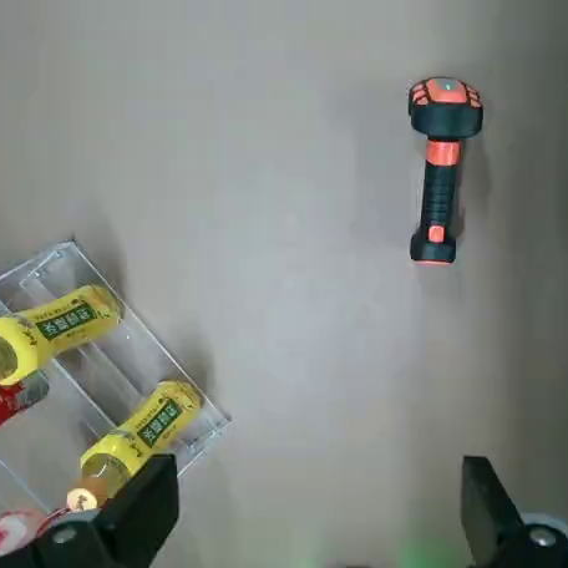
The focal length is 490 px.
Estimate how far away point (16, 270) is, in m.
0.598
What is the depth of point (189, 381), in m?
0.641
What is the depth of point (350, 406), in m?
0.634
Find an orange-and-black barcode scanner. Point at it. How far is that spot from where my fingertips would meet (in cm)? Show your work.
Where the fingertips would meet: pixel (322, 462), depth ≈ 15.6 cm
Orange-and-black barcode scanner: pixel (444, 106), depth ≈ 44.7 cm
Forward = object depth - fingertip depth = 44.7 - 15.6 = 29.1 cm
Right of the fingertips ≈ 9.7 cm
Down from the fingertips ≈ -23.6 cm
Total distance = √(forward² + right² + down²) = √(29.1² + 9.7² + (-23.6)²) = 38.7 cm
